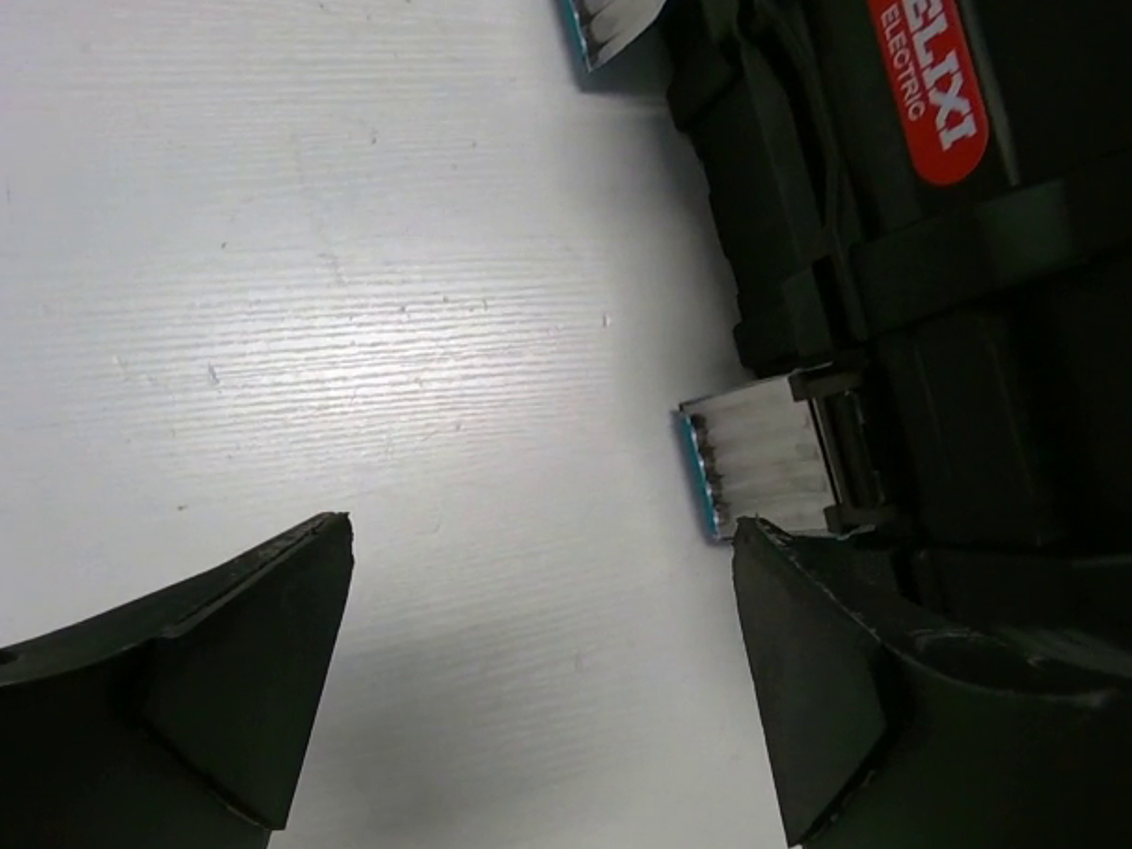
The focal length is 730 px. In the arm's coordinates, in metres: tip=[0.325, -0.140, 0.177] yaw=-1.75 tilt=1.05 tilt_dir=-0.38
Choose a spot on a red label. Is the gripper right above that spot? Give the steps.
Red label: pixel (920, 32)
Where the gripper would land: (424, 537)
Offset right in the picture ≈ 0.116 m
Offset up in the picture ≈ 0.145 m
Picture right, in the arm's axes = (cos(yaw), sin(yaw)) = (cos(-1.75), sin(-1.75)) = (-0.178, -0.984)
Picture up, in the arm's axes = (-sin(yaw), cos(yaw)) = (0.984, -0.178)
Move = offset right * picture right + offset up * picture up = 0.116 * (-0.178, -0.984) + 0.145 * (0.984, -0.178) = (0.122, -0.140) m
New position = tip + move = (0.325, -0.140) + (0.122, -0.140) = (0.447, -0.280) m
Length of the move = sqrt(0.122^2 + (-0.140)^2) = 0.186 m
Lined up (within 0.02 m)? 0.186 >= 0.02, so no
